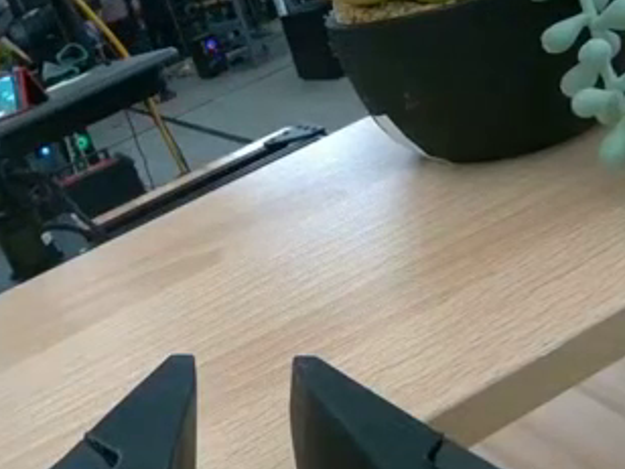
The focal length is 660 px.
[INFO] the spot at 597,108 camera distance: 7.2in
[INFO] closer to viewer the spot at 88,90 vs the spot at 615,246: the spot at 615,246
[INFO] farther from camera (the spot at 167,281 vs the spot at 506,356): the spot at 167,281
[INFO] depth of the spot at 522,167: 9.0in
